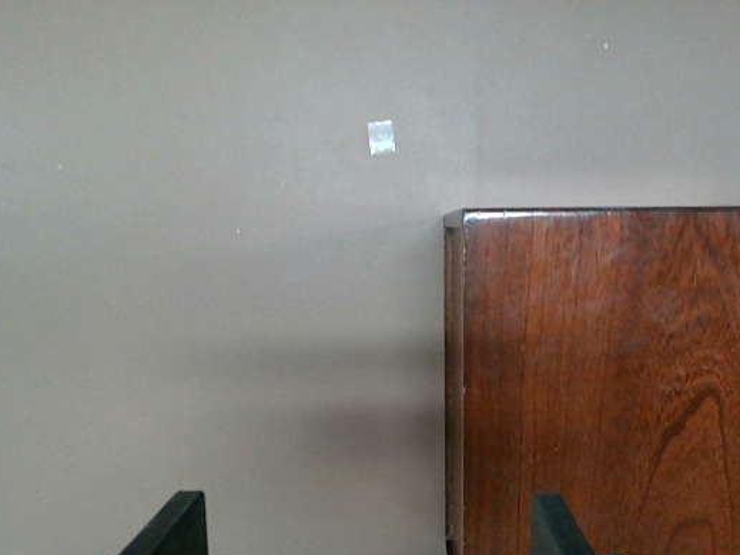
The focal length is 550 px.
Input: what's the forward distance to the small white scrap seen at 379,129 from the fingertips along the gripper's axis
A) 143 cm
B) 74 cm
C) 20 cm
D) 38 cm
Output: D)
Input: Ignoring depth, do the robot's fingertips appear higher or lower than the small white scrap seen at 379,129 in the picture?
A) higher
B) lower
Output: B)
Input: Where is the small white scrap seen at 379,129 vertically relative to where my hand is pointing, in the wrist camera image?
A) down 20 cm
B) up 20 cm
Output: B)
